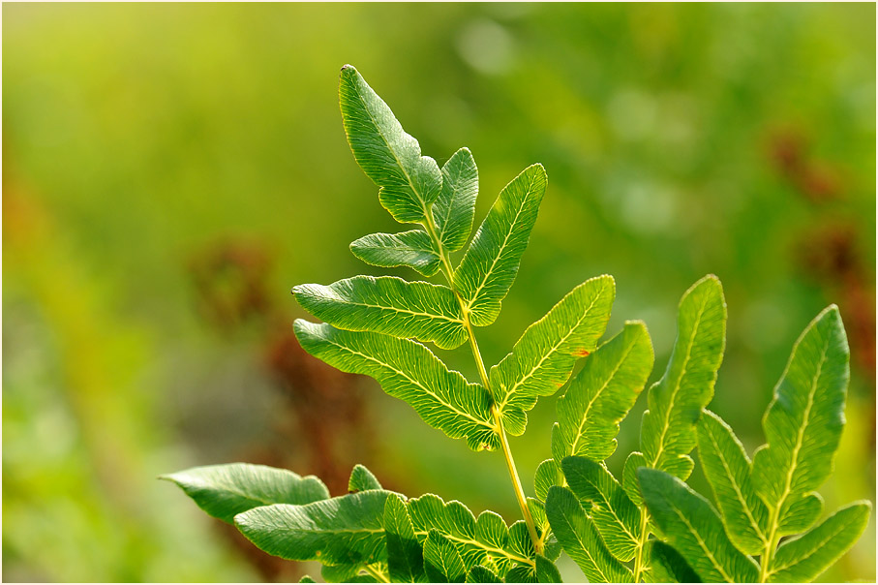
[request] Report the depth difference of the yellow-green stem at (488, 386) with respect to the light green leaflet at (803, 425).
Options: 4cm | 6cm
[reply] 4cm
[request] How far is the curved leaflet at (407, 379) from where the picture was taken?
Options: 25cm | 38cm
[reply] 25cm
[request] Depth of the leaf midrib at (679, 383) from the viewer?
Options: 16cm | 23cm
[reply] 23cm
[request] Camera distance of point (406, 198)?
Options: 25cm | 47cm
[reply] 25cm
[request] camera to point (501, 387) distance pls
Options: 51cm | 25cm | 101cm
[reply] 25cm
